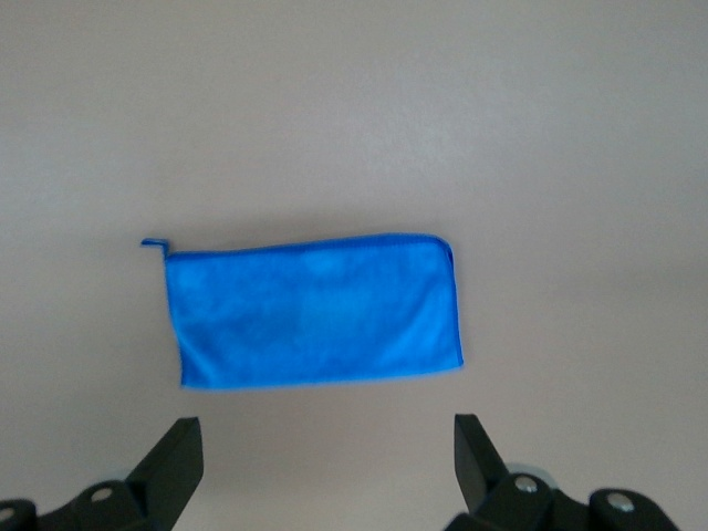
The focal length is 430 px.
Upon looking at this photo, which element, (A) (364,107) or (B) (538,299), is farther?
(B) (538,299)

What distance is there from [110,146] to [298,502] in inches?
16.82

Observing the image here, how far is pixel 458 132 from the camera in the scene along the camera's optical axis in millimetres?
408

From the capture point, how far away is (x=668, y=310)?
44.0 centimetres

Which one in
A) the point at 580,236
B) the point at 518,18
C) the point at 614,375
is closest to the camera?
the point at 518,18

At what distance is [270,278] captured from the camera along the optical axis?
435mm

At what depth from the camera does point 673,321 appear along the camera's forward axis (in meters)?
0.443

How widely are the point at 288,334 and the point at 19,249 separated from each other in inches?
11.23

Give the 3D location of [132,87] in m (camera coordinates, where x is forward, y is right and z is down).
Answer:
(0.401, -0.212, -0.170)

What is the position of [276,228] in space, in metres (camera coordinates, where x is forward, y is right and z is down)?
(0.430, -0.081, -0.039)

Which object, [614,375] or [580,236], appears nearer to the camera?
[580,236]

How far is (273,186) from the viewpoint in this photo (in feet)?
1.378

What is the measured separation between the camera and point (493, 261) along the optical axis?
1.417 feet

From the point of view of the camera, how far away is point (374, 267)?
0.431m

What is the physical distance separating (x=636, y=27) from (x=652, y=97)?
65 millimetres

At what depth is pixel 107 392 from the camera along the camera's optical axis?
1.510ft

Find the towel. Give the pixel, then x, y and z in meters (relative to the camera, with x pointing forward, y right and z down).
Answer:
(315, 314), at (0.441, -0.042, 0.049)

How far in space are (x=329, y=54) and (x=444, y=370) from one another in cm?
33.1
